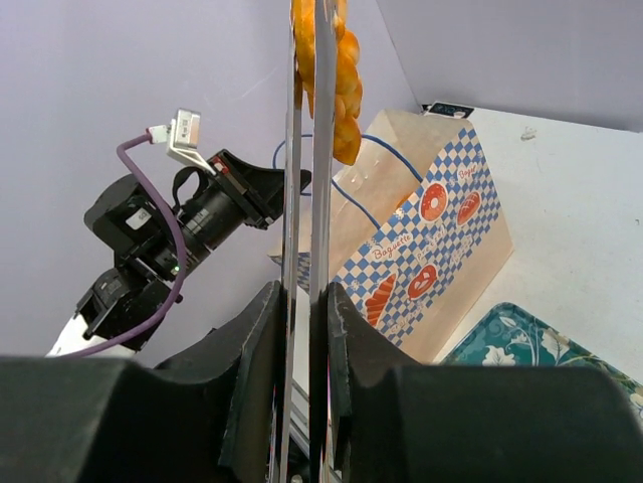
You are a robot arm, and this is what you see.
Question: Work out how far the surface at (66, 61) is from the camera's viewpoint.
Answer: 54.9 cm

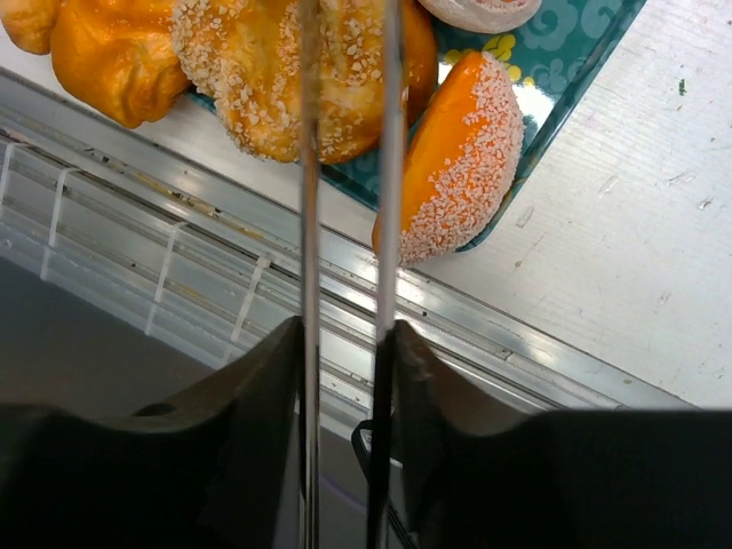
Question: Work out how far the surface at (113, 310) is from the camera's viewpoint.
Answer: 35.0 cm

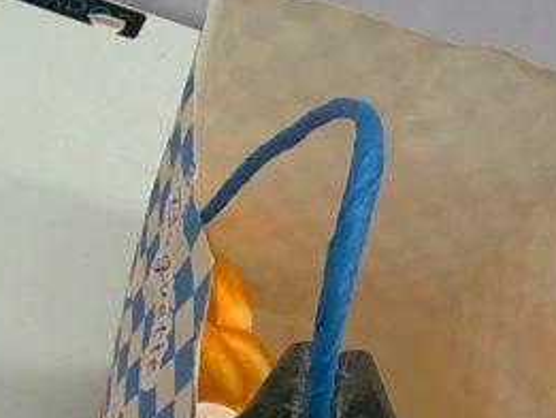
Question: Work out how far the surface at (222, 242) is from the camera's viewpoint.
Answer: 38.6 cm

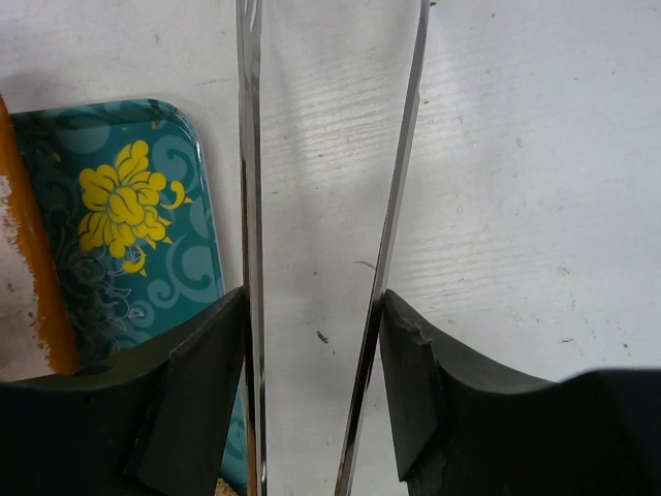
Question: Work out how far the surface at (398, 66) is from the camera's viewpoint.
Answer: 18.6 cm

